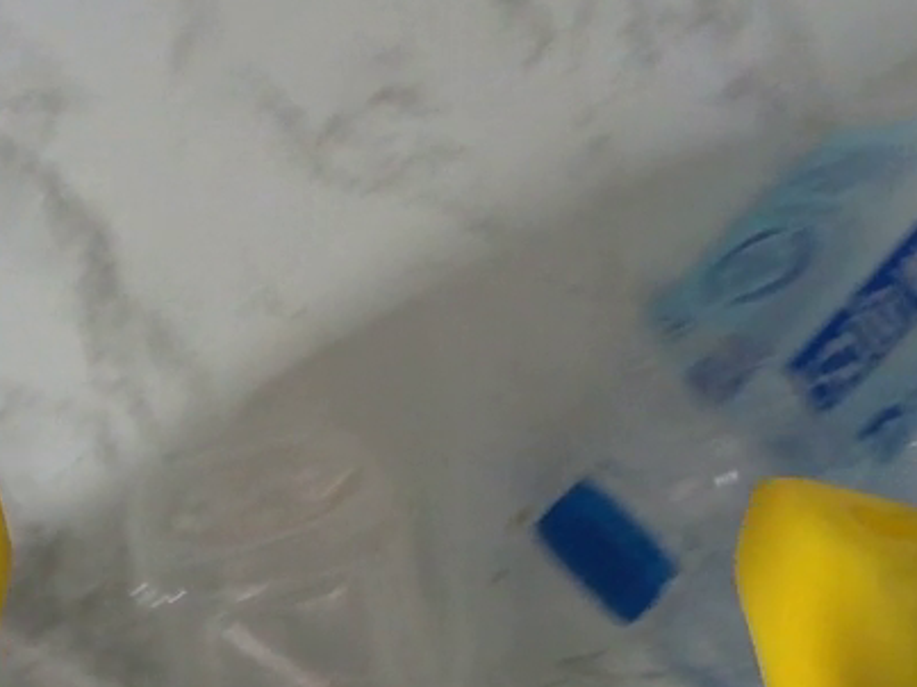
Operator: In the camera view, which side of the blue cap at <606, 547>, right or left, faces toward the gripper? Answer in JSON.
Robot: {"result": "left"}
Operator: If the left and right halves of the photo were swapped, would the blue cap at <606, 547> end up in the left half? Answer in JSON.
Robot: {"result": "yes"}
